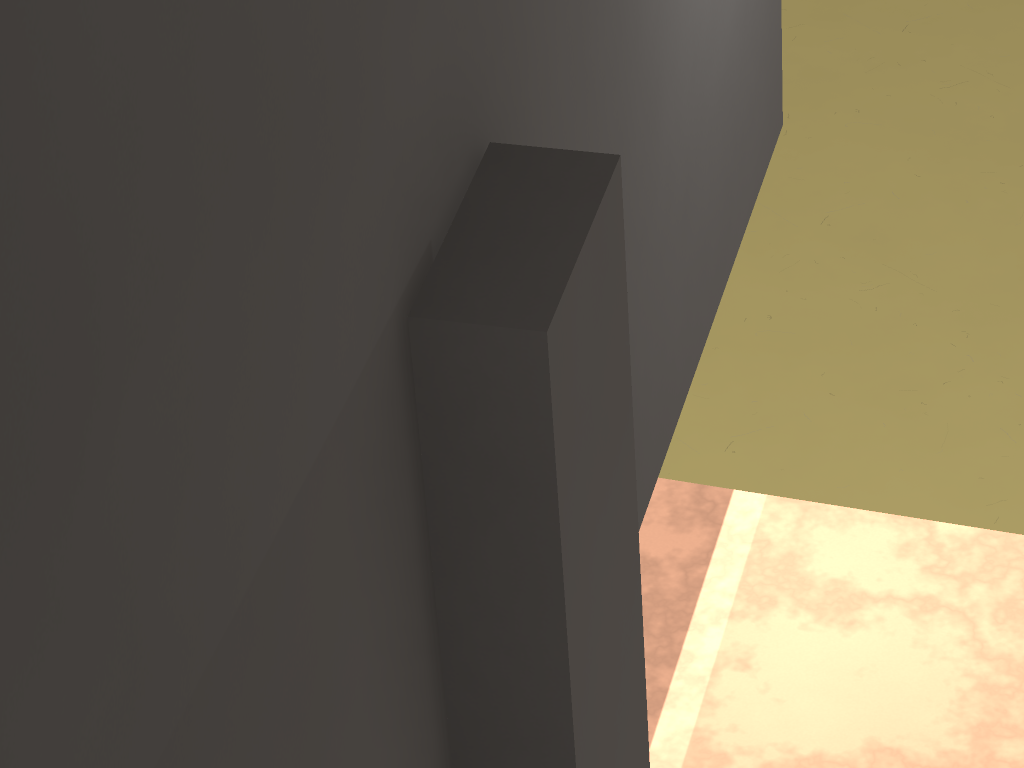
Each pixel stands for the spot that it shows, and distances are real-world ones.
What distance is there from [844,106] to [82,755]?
6.775 ft

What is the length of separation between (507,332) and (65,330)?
158 mm

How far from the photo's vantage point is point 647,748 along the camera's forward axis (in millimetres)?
708

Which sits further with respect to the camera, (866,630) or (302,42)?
(866,630)

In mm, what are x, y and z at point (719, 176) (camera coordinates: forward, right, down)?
(859, 53, -53)

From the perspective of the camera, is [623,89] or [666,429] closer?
[623,89]

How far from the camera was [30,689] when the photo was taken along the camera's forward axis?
432 millimetres

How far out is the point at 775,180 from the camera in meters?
2.410

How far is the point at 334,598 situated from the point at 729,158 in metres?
0.333

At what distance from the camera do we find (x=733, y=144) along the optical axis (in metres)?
0.873

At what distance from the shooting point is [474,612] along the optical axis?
2.038 feet

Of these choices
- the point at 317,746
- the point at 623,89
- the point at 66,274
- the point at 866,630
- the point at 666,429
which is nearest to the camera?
the point at 66,274

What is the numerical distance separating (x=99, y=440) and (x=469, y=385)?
149 mm

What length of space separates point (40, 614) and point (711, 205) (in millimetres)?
441

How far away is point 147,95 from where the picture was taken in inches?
17.70

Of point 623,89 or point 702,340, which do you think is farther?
point 702,340

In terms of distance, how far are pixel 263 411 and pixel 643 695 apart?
20.4cm

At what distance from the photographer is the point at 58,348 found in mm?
429

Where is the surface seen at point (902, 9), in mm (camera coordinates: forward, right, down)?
(2582, 301, -289)

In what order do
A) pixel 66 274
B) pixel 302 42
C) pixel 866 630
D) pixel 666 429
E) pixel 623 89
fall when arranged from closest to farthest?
pixel 66 274 → pixel 302 42 → pixel 623 89 → pixel 666 429 → pixel 866 630

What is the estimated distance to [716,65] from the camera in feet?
2.751

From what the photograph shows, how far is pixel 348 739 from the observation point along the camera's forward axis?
581 millimetres

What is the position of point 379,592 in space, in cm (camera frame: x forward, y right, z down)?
(58.9, -2.3, 3.7)
